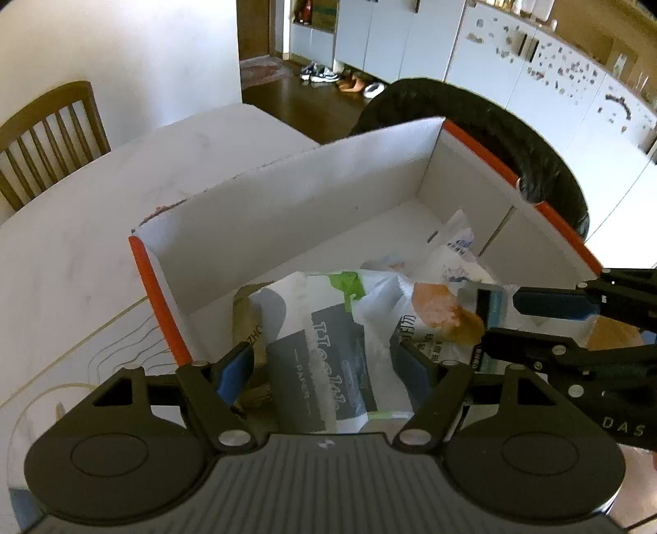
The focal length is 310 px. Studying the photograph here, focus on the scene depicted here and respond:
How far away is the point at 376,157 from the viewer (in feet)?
0.743

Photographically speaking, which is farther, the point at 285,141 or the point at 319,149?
the point at 285,141

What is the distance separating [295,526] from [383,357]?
96 millimetres

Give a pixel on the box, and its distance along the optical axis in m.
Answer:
[287, 213], 0.216 m

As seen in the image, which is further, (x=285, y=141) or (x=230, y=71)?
(x=230, y=71)

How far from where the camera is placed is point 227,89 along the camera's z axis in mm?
957

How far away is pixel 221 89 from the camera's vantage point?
3.088 feet

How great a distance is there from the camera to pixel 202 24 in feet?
2.255

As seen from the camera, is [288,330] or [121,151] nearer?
[288,330]

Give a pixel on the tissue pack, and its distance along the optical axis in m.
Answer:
(328,353), 0.122 m

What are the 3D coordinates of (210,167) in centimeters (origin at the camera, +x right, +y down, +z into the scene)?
(-13.3, -12.6, 32.4)

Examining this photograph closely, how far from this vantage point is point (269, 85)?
192.9cm

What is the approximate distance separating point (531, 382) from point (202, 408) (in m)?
0.093

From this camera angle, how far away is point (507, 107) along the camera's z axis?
1216mm

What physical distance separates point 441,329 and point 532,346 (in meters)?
0.062

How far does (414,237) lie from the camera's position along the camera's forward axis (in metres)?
0.283

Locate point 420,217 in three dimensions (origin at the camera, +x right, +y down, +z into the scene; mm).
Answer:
(96, -61, 298)

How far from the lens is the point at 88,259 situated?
248 mm

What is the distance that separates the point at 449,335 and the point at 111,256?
30.1 cm
